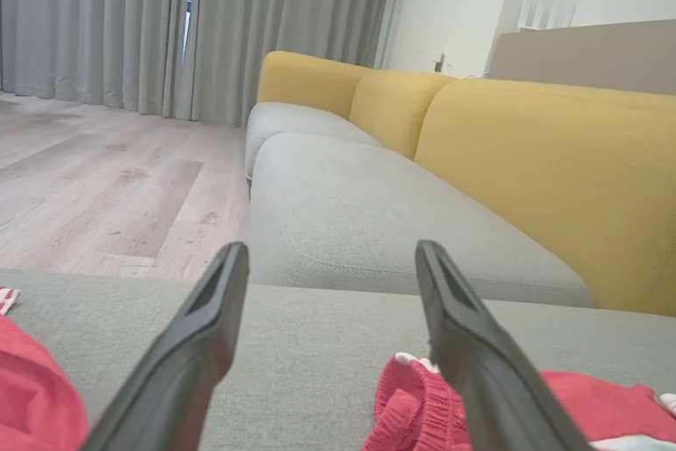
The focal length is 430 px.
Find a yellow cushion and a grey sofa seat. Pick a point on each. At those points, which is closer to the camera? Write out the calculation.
Yellow cushion: at (661, 187), depth ≈ 68.5 cm
Grey sofa seat: at (288, 423), depth ≈ 25.9 cm
Comparison: 25.9 < 68.5
Closer to the camera: grey sofa seat
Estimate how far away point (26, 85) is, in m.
3.124
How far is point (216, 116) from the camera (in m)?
3.456
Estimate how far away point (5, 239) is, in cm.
114.2
